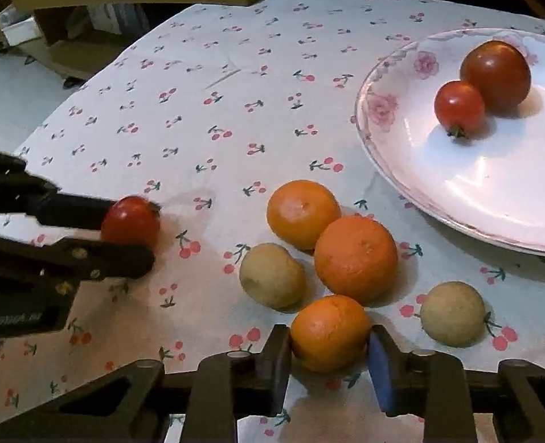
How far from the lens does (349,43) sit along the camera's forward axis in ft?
1.010

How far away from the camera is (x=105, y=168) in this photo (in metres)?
0.273

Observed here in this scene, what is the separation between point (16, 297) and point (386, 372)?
4.84 inches

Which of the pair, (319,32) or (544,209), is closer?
(544,209)

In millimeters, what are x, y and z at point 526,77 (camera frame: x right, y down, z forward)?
(139, -83, 195)

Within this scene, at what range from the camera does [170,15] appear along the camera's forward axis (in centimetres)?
67.5

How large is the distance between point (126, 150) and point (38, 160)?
88 mm

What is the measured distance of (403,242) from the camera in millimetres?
190

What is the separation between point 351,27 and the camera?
0.326m

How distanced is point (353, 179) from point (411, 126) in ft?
0.151

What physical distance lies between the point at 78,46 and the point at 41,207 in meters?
0.770

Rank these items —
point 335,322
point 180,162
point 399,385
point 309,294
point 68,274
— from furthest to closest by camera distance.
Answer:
point 180,162, point 309,294, point 68,274, point 335,322, point 399,385

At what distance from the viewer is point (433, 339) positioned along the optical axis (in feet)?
0.514

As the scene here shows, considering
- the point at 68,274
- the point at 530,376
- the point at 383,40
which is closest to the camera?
the point at 530,376

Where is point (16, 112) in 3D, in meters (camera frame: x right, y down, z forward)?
(-0.698, -0.291, 0.961)

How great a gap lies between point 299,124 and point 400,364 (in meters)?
0.187

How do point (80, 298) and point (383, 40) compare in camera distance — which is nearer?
point (80, 298)

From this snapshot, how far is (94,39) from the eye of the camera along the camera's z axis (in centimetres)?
78.5

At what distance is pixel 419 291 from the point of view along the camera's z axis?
6.78 inches

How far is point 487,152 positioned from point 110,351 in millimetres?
219

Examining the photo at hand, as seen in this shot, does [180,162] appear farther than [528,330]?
Yes

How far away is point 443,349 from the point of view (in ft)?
0.503

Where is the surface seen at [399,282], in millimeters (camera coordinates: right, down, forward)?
(55, 27, 178)
